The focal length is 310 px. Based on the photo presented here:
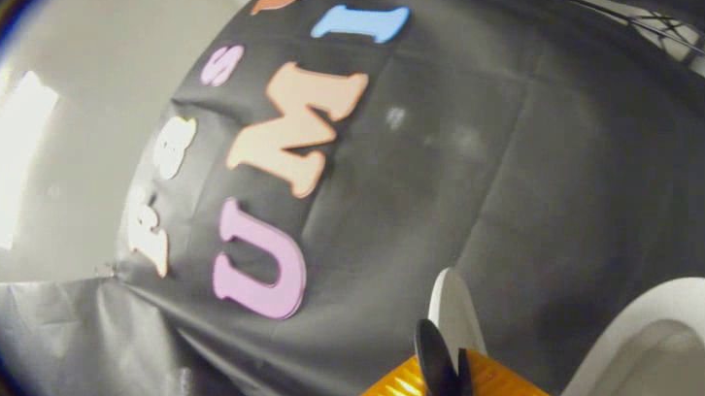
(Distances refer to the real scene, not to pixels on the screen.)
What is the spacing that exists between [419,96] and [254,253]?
23.97 inches

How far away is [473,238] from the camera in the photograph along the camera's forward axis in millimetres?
557

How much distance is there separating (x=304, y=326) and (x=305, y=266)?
0.567 feet

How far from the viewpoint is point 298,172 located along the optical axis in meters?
0.761

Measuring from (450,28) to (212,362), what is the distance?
1.239 meters

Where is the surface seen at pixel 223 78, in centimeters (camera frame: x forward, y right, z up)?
(101.1, -51.7, 49.5)

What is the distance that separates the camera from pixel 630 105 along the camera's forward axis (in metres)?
0.429

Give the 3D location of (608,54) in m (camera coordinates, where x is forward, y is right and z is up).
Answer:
(0.461, 0.543, 0.403)

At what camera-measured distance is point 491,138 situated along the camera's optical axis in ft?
1.850

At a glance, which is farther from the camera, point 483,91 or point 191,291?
point 191,291

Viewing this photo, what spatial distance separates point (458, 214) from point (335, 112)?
1.333 ft

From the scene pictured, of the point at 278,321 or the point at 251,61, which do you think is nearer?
the point at 278,321

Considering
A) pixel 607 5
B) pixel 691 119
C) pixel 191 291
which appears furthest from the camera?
pixel 191 291

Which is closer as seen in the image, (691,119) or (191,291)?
(691,119)

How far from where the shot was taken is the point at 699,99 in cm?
33.6

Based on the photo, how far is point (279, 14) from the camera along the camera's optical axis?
3.119 ft

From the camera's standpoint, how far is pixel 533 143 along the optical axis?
0.523 metres

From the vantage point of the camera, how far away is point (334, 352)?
0.650 meters

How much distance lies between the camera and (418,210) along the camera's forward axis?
0.616 m

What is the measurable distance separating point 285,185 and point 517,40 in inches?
27.15

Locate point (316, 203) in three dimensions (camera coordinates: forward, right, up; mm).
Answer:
(733, -87, -14)

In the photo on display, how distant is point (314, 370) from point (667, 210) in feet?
2.980

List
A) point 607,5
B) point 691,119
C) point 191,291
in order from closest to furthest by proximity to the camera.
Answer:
point 691,119 → point 607,5 → point 191,291
